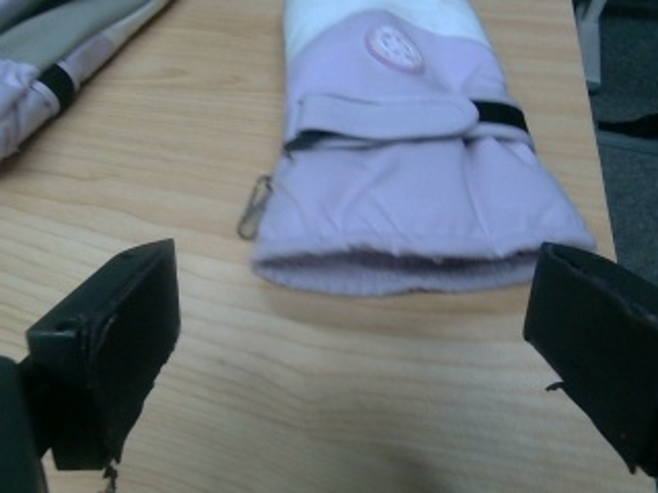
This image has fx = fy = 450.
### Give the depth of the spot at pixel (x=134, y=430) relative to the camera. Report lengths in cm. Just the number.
13.7

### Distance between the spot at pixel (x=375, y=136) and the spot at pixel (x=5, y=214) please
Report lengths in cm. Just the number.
16.8

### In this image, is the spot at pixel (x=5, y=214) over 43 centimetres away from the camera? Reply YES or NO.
NO

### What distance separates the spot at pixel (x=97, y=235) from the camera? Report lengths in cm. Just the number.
18.6

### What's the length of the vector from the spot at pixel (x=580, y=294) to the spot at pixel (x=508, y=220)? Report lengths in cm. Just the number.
7.4

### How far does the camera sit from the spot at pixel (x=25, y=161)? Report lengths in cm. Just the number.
21.5

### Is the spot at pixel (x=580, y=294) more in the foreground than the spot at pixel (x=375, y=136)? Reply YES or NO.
YES

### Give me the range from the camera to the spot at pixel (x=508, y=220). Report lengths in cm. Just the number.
15.0

